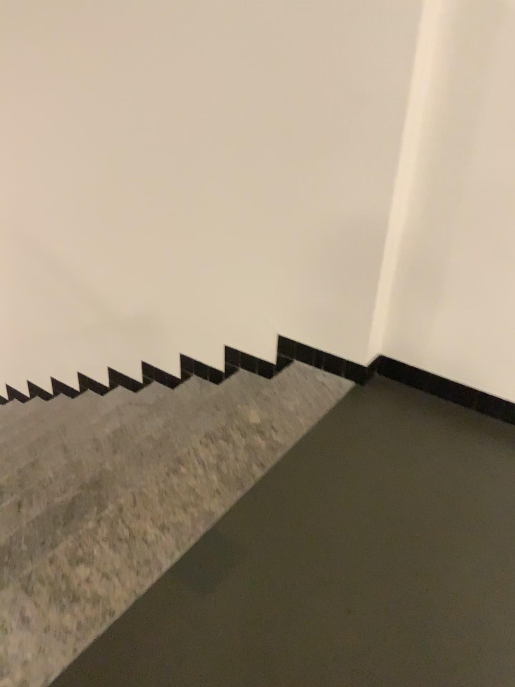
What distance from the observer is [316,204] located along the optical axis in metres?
2.22

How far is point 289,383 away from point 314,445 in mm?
415

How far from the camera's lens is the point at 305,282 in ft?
7.84

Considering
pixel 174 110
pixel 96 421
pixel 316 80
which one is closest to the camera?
pixel 316 80

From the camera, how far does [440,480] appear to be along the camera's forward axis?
192 centimetres

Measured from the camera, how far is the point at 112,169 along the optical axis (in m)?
2.80

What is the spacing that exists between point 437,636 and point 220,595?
22.0 inches

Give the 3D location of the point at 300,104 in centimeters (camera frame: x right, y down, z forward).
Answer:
(16, -84, 209)

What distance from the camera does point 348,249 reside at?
221cm

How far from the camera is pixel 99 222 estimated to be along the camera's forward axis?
3.01m

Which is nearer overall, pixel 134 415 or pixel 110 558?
pixel 110 558

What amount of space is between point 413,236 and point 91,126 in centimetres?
164

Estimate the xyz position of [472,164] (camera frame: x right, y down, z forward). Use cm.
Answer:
(73, -58, 194)

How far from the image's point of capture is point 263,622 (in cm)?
145

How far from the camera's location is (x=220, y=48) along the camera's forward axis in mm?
2195

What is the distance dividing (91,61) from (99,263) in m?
1.01

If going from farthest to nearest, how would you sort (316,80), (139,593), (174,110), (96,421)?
(96,421), (174,110), (316,80), (139,593)

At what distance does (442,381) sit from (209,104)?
1470mm

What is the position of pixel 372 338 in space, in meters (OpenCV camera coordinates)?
(0.48, 0.01, 2.38)

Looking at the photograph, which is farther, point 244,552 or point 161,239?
point 161,239

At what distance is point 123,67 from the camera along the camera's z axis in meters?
2.50

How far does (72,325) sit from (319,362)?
1.75m

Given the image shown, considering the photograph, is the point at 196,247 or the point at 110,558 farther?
the point at 196,247
